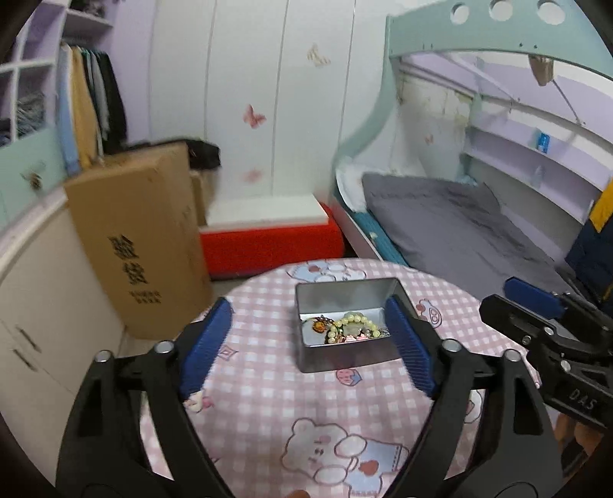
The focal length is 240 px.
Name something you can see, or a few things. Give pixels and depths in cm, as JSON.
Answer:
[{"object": "open silver metal tin", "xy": [346, 356], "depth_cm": 23.4}, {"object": "pink checked cloth", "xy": [276, 398], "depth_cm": 21.7}, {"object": "tall cardboard box", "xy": [141, 245], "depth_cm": 65.8}, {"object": "grey cover", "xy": [459, 229], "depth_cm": 97.6}]

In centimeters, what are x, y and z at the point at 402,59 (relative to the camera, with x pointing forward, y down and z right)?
(107.0, -107.8, 57.9)

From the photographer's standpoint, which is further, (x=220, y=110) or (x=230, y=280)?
(x=230, y=280)

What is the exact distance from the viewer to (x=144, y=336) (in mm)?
885

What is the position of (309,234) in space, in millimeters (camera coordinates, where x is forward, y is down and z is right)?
(1218, -5, 8)

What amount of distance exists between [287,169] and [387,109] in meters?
0.730

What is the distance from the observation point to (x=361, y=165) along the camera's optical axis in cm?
141.4

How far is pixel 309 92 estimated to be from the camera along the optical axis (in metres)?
1.149

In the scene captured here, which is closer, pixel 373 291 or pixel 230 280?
pixel 373 291

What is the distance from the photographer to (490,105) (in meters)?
1.202

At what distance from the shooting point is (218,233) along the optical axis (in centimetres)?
110.8

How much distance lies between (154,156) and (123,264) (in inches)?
16.02

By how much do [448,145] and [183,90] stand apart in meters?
1.821

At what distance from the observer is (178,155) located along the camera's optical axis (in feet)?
2.363

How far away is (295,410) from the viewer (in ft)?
0.676

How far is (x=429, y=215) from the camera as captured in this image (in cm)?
106.6

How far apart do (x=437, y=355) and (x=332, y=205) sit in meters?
1.427
